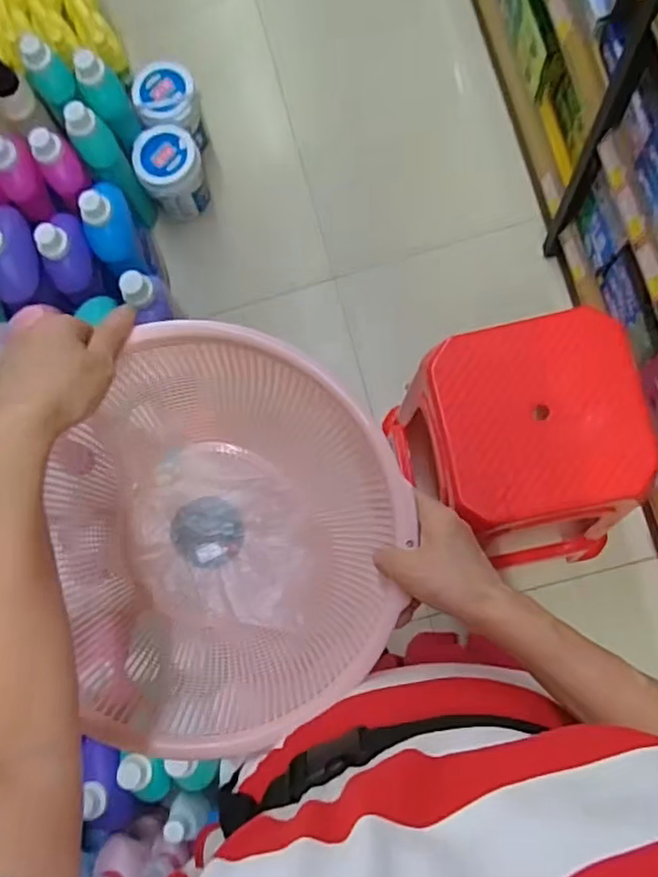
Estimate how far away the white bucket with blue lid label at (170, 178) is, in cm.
144.7
